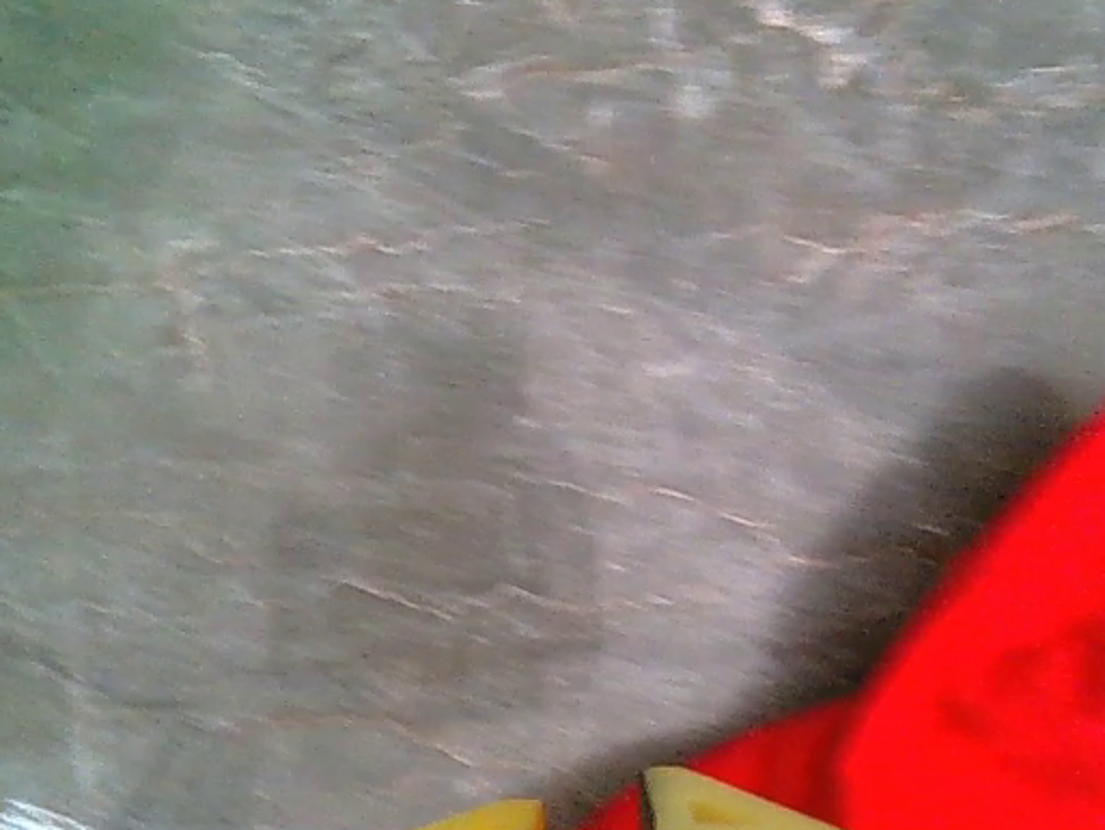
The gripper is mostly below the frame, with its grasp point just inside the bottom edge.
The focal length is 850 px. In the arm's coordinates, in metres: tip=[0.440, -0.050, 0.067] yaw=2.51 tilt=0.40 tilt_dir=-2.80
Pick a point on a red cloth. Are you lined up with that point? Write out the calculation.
Red cloth: pixel (1060, 738)
Going straight down, the gripper lands at: (525, 674)
Gap right in the image ≈ 0.083 m
Gap up in the image ≈ -0.010 m
Image right, in the arm's axes = (cos(yaw), sin(yaw)) = (cos(2.51), sin(2.51)) = (-0.807, 0.590)
Image up, in the arm's axes = (-sin(yaw), cos(yaw)) = (-0.590, -0.807)
Move = gap right · image right + gap up · image up = 0.083 · (-0.807, 0.590) + (-0.010) · (-0.590, -0.807) = (-0.061, 0.057) m
Goal = tip + move = (0.440, -0.050) + (-0.061, 0.057) = (0.379, 0.007) m
Length of the move = √((-0.061)² + 0.057²) = 0.083 m
Lined up (within 0.02 m)? 0.083 ≥ 0.02, so no
